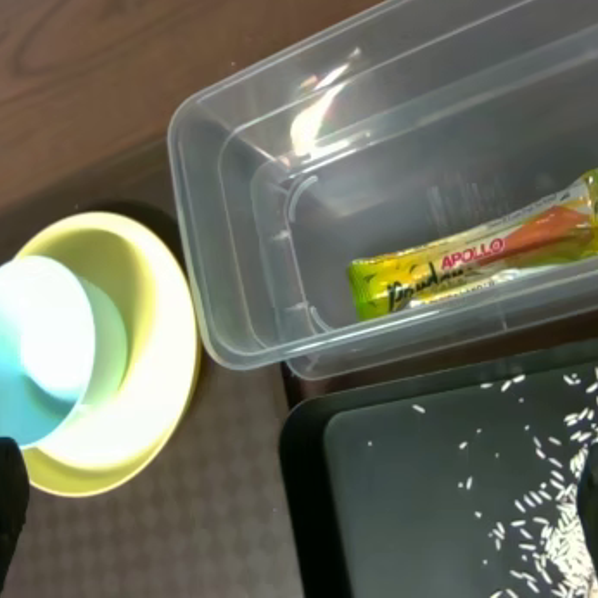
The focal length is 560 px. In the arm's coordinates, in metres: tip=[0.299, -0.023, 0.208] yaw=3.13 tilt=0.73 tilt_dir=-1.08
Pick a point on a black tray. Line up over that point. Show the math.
Black tray: at (394, 540)
Spot straight below the gripper: (459, 427)
Error right in the image ≈ -0.036 m
Error up in the image ≈ -0.058 m
Image right, in the arm's axes = (cos(yaw), sin(yaw)) = (cos(3.13), sin(3.13)) = (-1.000, 0.012)
Image up, in the arm's axes = (-sin(yaw), cos(yaw)) = (-0.012, -1.000)
Move = error right × image right + error up × image up = -0.036 × (-1.000, 0.012) + (-0.058) × (-0.012, -1.000) = (0.037, 0.058) m
Target = tip + move = (0.299, -0.023) + (0.037, 0.058) = (0.336, 0.035) m
Distance to move = √(0.037² + 0.058²) = 0.069 m
Already lined up (within 0.02 m)? 0.069 ≥ 0.02, so no
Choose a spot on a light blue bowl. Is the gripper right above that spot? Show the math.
Light blue bowl: at (42, 324)
Spot straight below the gripper: (459, 427)
Error right in the image ≈ -0.280 m
Error up in the image ≈ 0.064 m
Image right, in the arm's axes = (cos(yaw), sin(yaw)) = (cos(3.13), sin(3.13)) = (-1.000, 0.012)
Image up, in the arm's axes = (-sin(yaw), cos(yaw)) = (-0.012, -1.000)
Move = error right × image right + error up × image up = -0.280 × (-1.000, 0.012) + 0.064 × (-0.012, -1.000) = (0.279, -0.067) m
Target = tip + move = (0.299, -0.023) + (0.279, -0.067) = (0.578, -0.090) m
Distance to move = √(0.279² + (-0.067)²) = 0.287 m
Lined up (within 0.02 m)? 0.287 ≥ 0.02, so no
